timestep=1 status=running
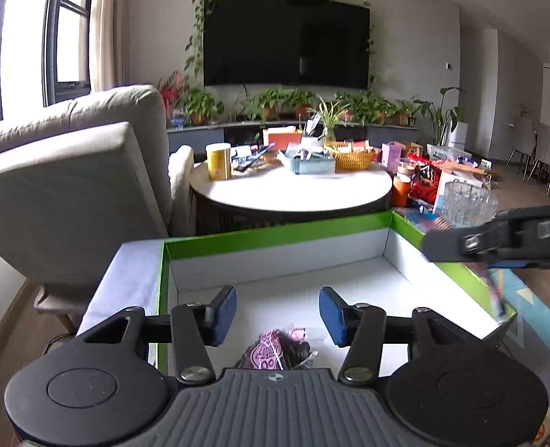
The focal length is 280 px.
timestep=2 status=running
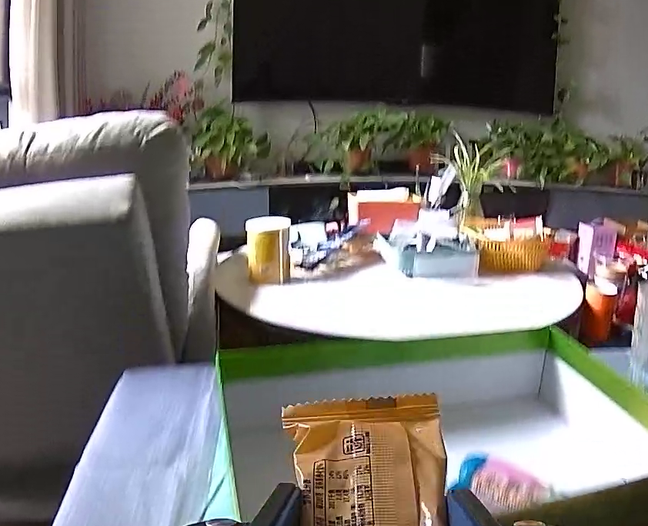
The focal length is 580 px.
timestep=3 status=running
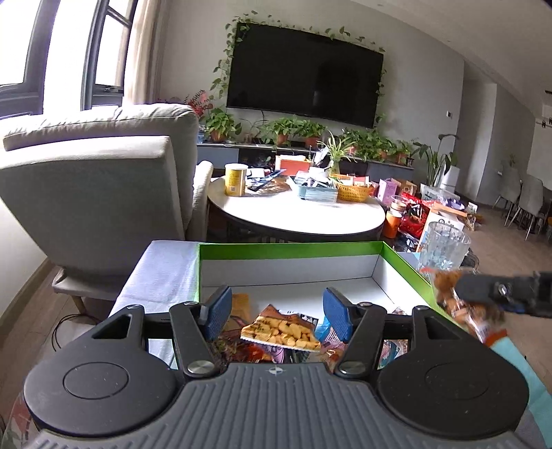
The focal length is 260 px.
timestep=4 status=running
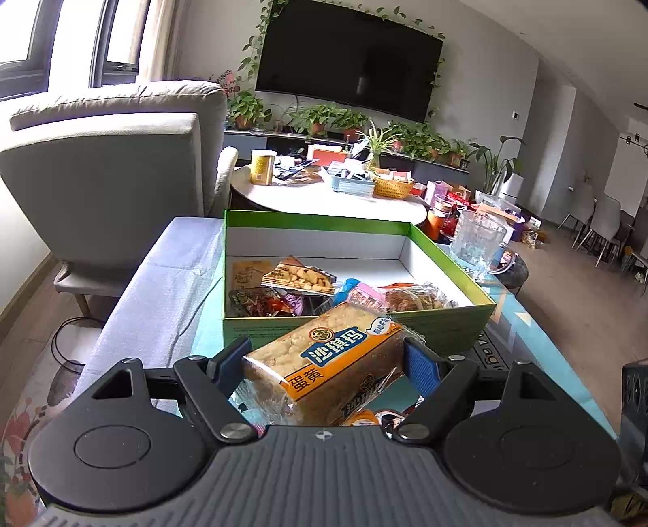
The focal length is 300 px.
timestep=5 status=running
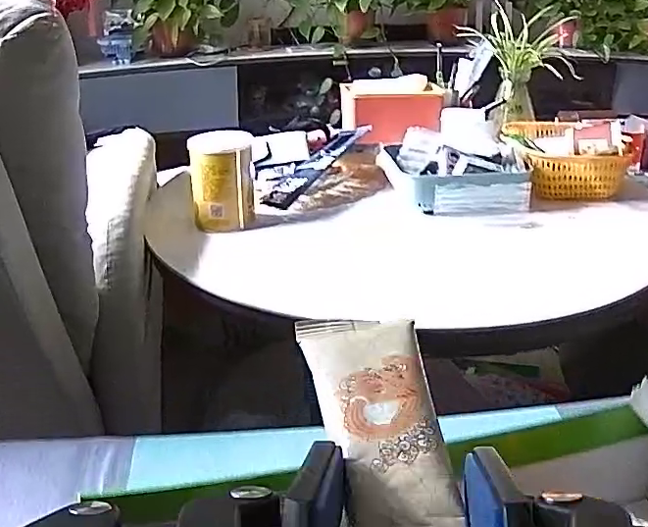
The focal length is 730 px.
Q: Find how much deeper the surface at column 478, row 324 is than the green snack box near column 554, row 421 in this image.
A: 40.7 cm
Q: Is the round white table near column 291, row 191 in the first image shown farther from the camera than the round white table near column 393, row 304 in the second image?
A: no
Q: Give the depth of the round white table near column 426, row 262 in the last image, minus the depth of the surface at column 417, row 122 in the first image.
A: -186.0 cm
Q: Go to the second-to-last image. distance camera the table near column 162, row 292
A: 31.2 cm
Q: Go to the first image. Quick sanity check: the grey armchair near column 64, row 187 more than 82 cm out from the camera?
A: no
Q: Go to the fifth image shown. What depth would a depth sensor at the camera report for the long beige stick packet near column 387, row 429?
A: 14.5 cm
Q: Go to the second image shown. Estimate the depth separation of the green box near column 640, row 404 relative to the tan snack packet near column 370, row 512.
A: 20.5 cm
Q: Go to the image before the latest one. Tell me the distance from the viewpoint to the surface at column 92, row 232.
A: 62.7 cm
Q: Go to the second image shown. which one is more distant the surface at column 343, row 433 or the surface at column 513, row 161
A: the surface at column 513, row 161
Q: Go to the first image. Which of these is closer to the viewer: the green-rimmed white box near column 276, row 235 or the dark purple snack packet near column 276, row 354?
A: the dark purple snack packet
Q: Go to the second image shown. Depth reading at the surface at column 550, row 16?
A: 263.2 cm
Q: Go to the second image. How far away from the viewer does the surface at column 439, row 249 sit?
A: 110.5 cm
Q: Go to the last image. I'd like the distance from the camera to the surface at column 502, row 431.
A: 30.5 cm
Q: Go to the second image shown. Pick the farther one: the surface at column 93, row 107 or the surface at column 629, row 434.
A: the surface at column 93, row 107
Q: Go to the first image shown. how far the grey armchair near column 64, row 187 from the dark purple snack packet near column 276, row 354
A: 47.4 cm
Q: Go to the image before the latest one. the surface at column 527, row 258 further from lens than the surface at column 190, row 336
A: yes
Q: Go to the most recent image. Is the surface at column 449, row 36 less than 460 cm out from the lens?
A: yes
